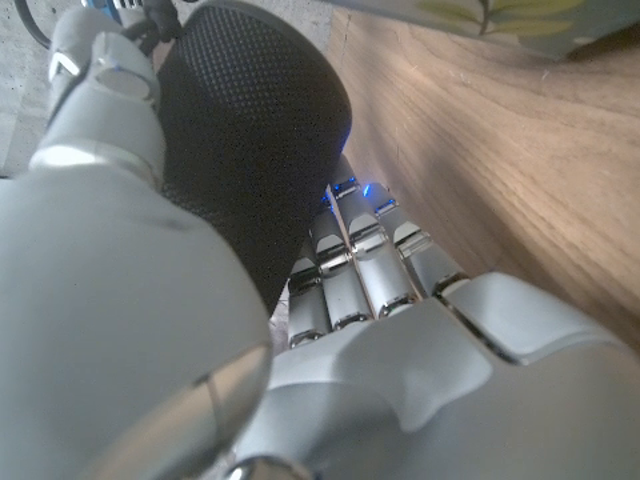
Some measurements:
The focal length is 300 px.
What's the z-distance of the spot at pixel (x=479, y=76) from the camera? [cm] 17.1 cm or so.
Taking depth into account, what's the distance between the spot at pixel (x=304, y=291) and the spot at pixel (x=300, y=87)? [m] My estimate is 0.066 m.
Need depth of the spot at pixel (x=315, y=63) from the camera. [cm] Approximately 10.4 cm.
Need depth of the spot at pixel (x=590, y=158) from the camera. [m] 0.103 m or so.
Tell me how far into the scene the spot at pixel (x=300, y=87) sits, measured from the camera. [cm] Its depth is about 10.5 cm.
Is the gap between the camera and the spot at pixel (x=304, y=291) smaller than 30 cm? Yes.
